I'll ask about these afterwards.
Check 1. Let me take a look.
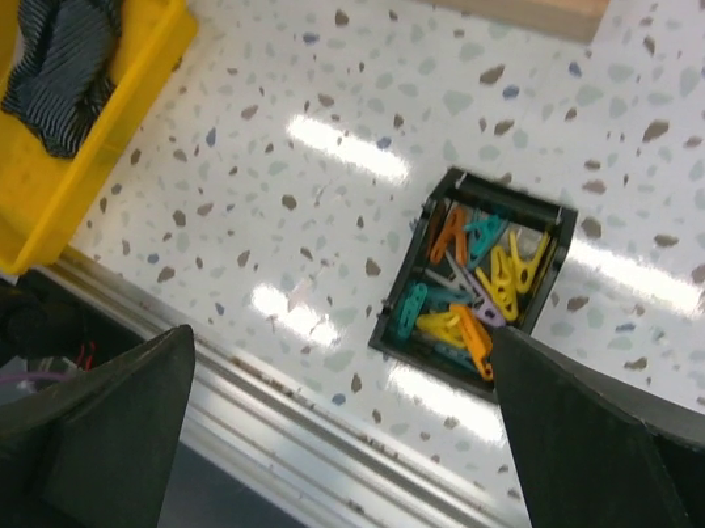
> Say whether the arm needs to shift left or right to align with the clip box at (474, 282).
right
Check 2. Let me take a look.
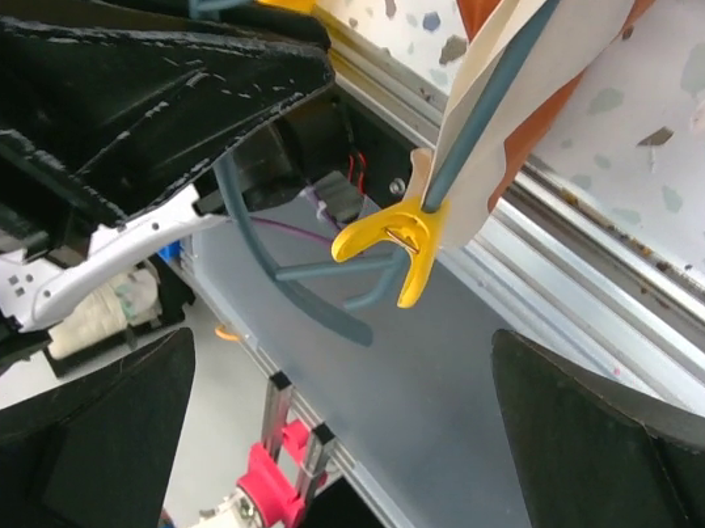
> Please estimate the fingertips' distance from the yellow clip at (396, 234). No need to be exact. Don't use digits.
five centimetres
